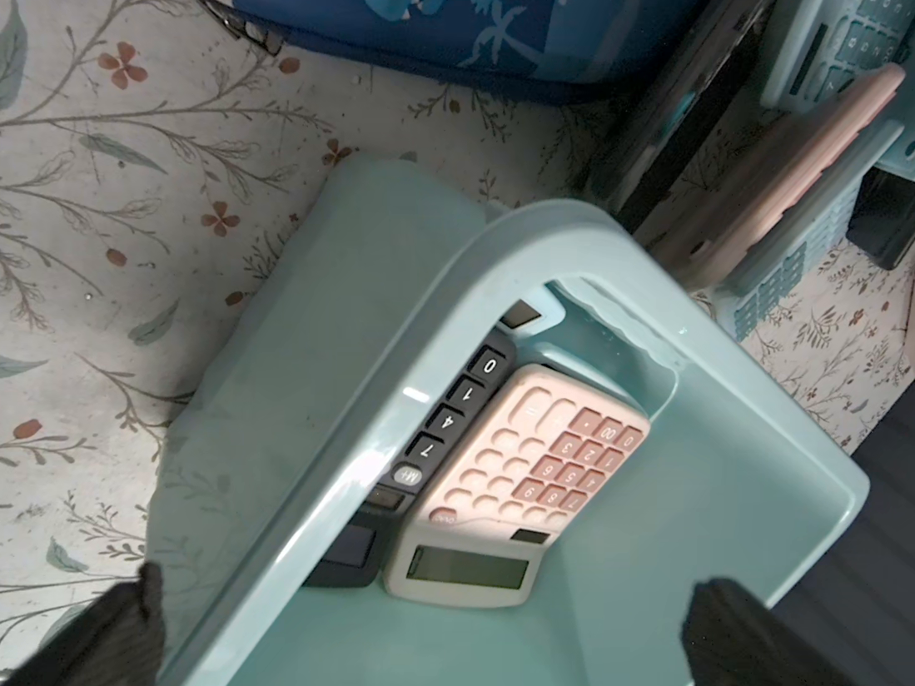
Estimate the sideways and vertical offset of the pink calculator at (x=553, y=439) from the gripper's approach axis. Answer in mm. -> 75 to the right, then 118 down
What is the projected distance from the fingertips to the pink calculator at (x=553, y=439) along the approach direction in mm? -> 176
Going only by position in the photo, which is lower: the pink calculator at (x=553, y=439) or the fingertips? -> the fingertips
